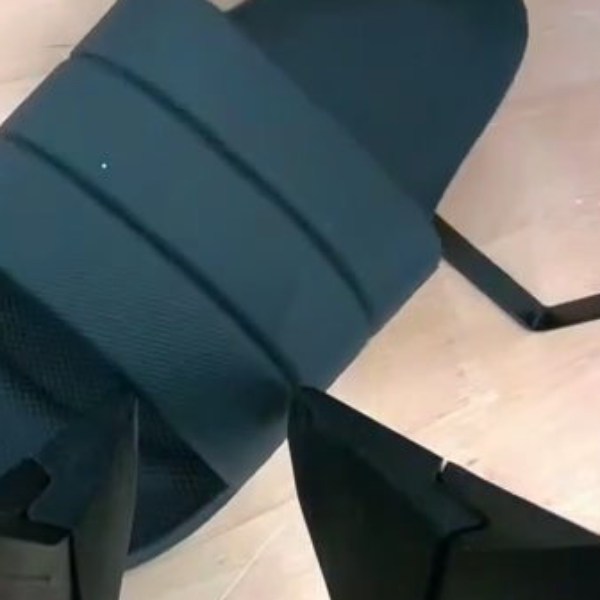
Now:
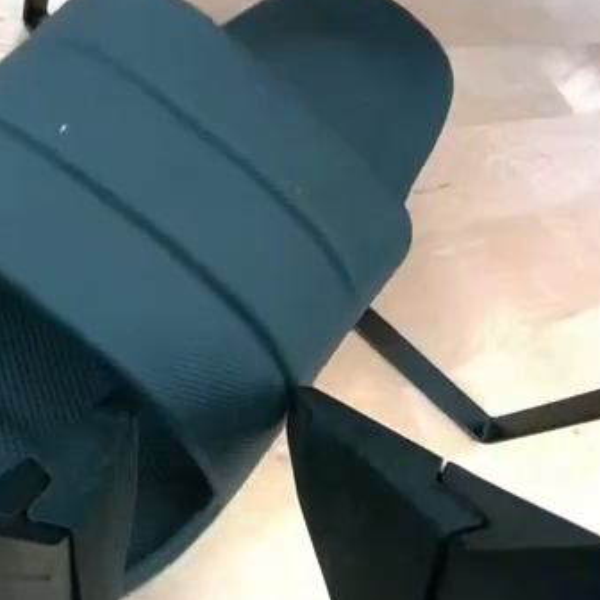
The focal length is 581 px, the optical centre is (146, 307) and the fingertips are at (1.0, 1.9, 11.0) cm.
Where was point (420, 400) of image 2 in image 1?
[464, 288]
